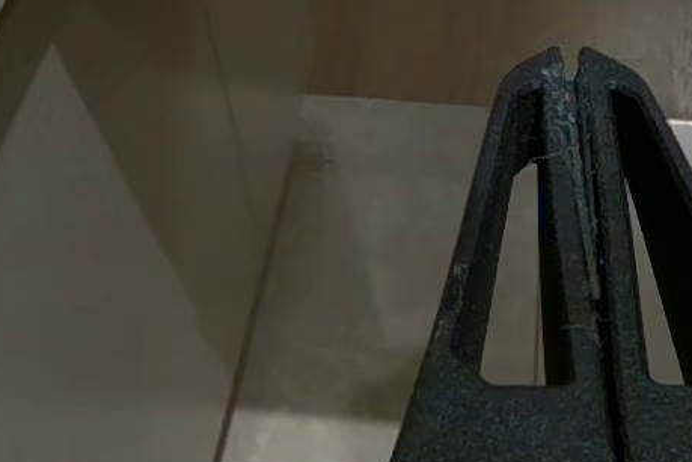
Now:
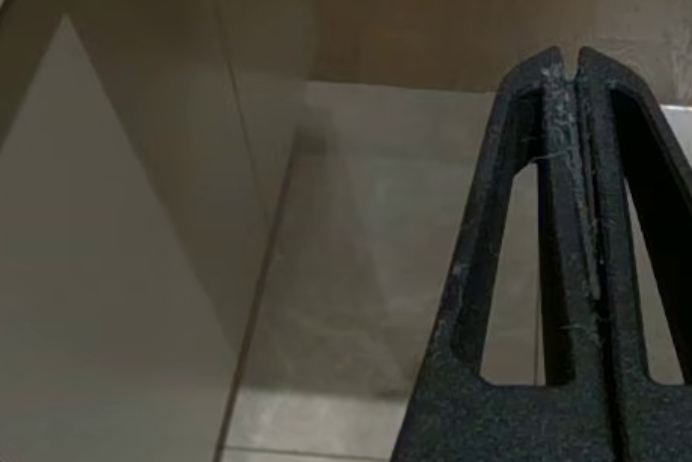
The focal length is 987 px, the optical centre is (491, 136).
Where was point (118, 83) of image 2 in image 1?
[107, 113]
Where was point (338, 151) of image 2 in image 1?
[335, 167]
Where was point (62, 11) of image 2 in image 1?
[47, 40]
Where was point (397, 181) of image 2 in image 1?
[395, 198]
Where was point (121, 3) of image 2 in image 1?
[109, 31]
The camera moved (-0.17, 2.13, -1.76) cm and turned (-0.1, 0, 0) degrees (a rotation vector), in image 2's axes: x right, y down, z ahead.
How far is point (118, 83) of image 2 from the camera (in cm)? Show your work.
In image 1: (107, 113)
Lens distortion: small
Corrected for the turn = (107, 113) rotated by (0.1, 0, 0) degrees = (107, 111)
Disparity in y = 111 - 83 = 28 px
Pixels from centre = 111 - 136 = -25 px
Depth = (focal length * move down - pixels from centre * move ahead) / disparity = (987 * 2.13 - (-25) * (-1.76)) / 28 = (2102.31 - 44) / 28 = 2058.31 / 28 = 73.5 cm
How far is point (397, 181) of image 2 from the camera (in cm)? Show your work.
In image 1: (395, 198)
Lens distortion: small
Corrected for the turn = (395, 198) rotated by (0.1, 0, 0) degrees = (395, 196)
Disparity in y = 196 - 181 = 15 px
Pixels from centre = 196 - 136 = 60 px
Depth = (focal length * move down - pixels from centre * move ahead) / disparity = (987 * 2.13 - 60 * (-1.76)) / 15 = (2102.31 - (-105.6)) / 15 = 2207.91 / 15 = 147.2 cm
